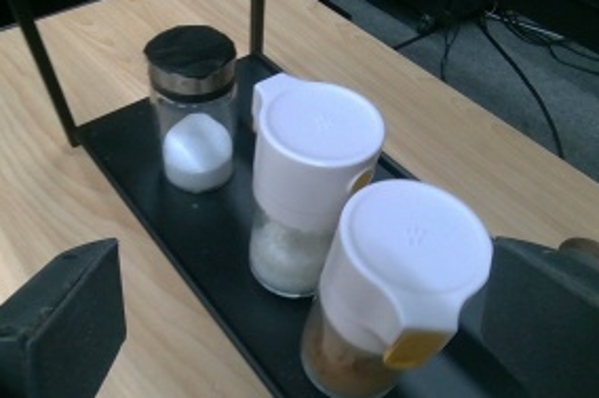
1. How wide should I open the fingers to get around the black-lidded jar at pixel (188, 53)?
52 mm.
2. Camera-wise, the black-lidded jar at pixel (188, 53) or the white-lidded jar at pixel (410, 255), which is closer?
The white-lidded jar.
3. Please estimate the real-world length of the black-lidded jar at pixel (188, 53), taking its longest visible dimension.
114 mm.
